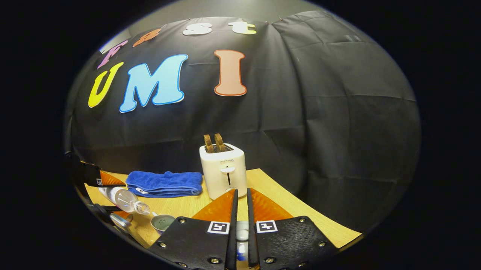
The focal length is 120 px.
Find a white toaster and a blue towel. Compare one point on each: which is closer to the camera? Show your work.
White toaster: pixel (223, 163), depth: about 29.7 cm
Blue towel: pixel (169, 185), depth: about 34.2 cm
Depths: 29.7 < 34.2
Closer: white toaster
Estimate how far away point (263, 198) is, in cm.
11.1
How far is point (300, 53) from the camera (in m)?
0.425
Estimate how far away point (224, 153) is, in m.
0.318
